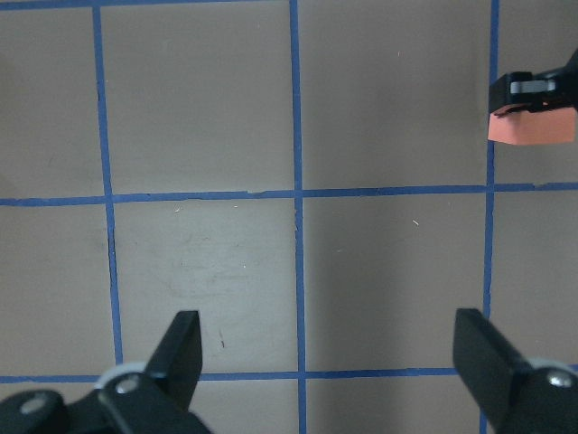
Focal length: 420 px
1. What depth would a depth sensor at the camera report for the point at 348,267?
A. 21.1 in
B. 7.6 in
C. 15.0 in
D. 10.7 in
A. 21.1 in
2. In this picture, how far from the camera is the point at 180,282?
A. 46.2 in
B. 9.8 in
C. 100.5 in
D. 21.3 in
D. 21.3 in
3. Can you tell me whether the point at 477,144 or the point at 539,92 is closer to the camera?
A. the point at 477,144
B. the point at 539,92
B. the point at 539,92
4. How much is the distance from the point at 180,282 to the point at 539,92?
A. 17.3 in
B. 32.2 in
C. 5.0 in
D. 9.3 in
A. 17.3 in
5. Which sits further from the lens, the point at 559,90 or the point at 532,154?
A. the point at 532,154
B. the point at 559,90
A. the point at 532,154
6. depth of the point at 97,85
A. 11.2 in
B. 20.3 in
B. 20.3 in
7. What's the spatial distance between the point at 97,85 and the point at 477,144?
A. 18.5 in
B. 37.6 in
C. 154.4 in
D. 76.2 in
A. 18.5 in
